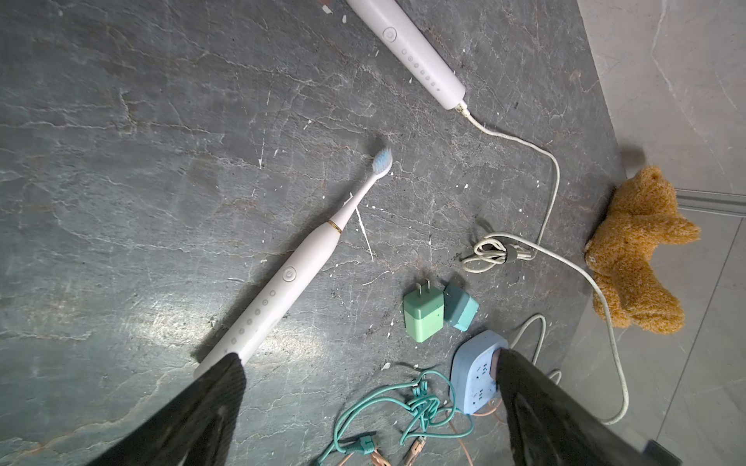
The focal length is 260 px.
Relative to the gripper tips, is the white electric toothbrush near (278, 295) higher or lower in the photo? higher
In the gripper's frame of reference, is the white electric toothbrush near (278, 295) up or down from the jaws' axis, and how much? down: 4.1 cm
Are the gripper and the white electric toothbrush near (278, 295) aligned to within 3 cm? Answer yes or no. no
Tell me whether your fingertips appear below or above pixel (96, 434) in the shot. above
